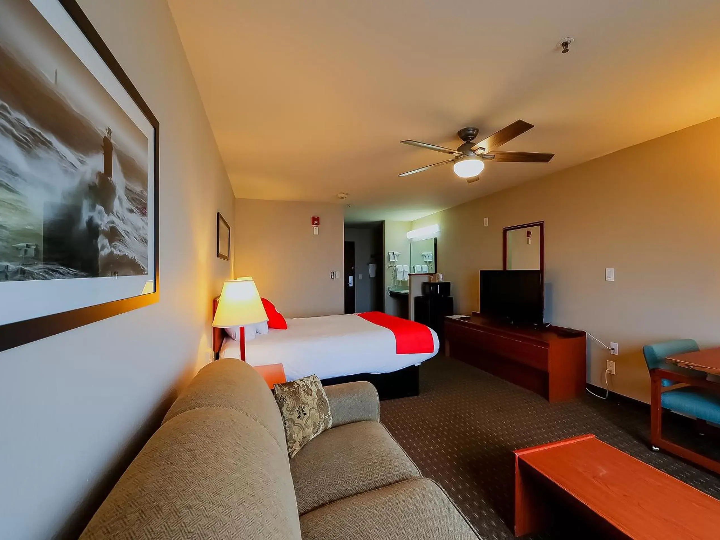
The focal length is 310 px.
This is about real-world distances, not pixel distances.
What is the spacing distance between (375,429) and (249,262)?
362 cm

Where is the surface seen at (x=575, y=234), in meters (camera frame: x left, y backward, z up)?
(-2.34, -3.19, 0.39)

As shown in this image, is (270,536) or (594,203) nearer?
(270,536)

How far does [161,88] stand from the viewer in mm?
1267

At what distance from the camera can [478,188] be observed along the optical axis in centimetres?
404

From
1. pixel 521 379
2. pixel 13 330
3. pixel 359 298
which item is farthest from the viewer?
pixel 359 298

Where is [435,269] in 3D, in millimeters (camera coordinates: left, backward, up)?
(-1471, -5828, 14)

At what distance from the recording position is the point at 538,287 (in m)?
3.40

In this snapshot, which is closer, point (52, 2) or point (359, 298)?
point (52, 2)

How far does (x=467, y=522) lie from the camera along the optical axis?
3.24ft

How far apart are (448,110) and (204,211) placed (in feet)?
5.96

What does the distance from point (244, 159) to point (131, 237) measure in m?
2.37

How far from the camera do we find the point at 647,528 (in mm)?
1018

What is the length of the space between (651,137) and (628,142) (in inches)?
6.2

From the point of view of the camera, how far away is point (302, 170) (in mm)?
3356

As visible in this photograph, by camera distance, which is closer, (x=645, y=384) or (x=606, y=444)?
(x=606, y=444)

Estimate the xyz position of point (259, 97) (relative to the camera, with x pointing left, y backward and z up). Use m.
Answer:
(0.62, -1.97, 1.09)

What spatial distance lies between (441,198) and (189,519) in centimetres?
465

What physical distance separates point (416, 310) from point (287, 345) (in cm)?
343

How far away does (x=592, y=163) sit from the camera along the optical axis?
3.01m

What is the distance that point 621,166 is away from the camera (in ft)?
9.07

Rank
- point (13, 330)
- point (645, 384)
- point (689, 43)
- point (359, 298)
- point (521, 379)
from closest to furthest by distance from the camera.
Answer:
point (13, 330), point (689, 43), point (645, 384), point (521, 379), point (359, 298)

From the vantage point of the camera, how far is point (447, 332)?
4501mm
